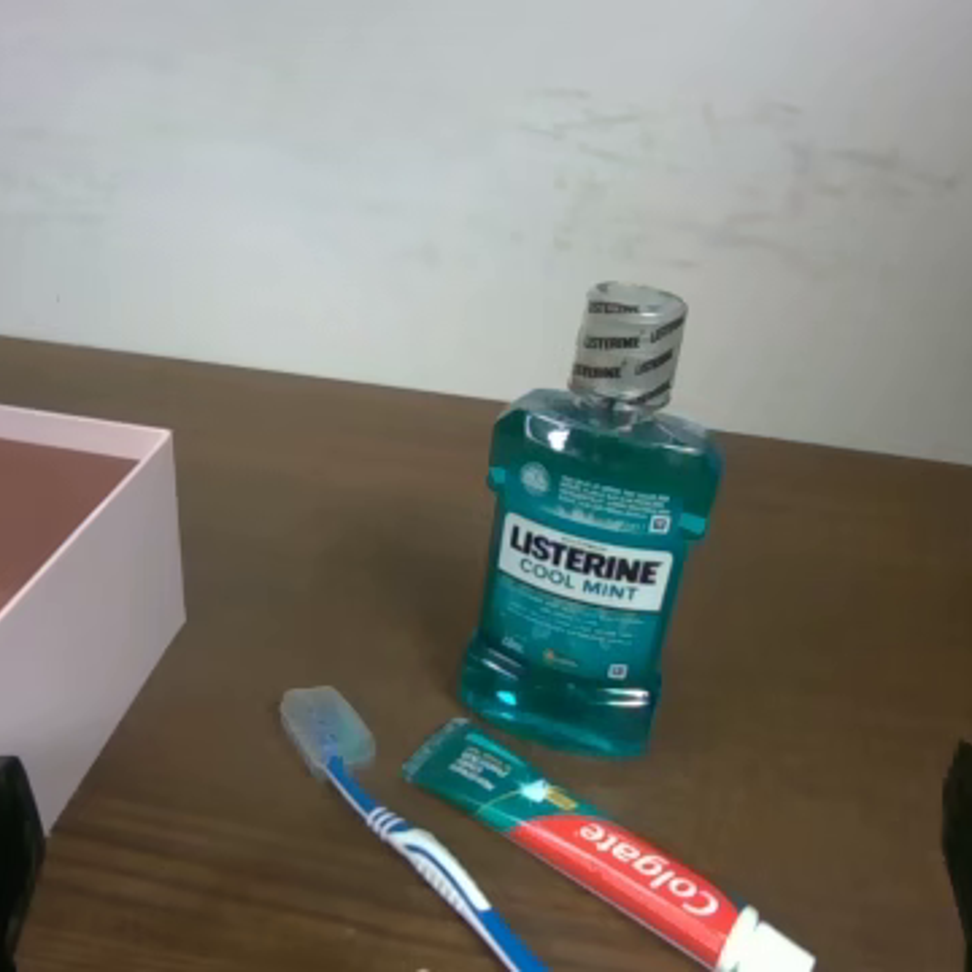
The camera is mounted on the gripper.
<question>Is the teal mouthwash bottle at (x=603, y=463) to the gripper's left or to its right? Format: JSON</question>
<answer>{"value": "right"}</answer>
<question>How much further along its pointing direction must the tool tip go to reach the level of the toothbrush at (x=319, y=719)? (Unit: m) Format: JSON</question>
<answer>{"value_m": 0.190}</answer>
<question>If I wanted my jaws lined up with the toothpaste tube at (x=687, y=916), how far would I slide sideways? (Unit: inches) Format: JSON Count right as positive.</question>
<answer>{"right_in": 2.6}</answer>
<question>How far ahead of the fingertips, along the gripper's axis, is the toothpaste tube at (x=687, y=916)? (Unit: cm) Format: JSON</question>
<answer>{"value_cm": 11.1}</answer>
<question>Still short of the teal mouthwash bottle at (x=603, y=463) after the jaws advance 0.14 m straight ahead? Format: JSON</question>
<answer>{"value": true}</answer>
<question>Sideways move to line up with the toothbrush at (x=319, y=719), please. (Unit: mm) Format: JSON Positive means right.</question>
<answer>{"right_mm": -53}</answer>
